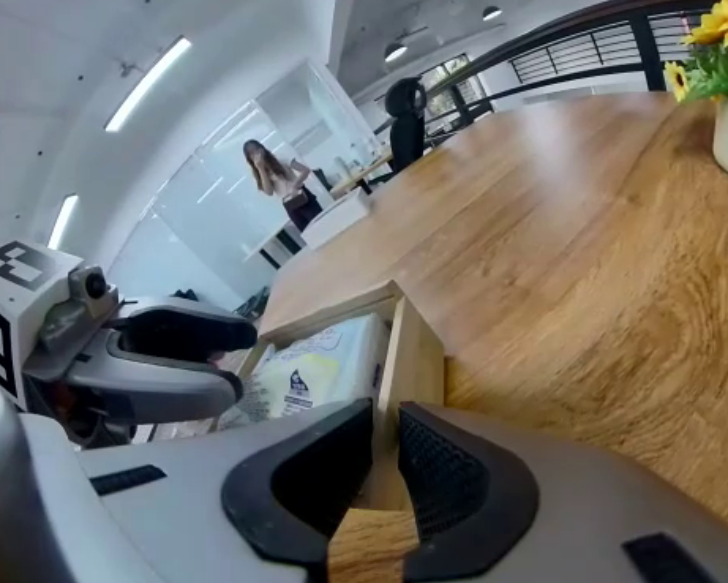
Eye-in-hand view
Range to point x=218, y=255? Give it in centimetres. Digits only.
330
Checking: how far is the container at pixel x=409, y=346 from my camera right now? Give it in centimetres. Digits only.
13
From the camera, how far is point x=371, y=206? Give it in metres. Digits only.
0.66
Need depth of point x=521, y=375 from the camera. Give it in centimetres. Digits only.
13
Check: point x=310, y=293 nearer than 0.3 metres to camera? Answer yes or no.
No.
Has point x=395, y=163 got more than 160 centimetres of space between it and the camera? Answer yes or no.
No.
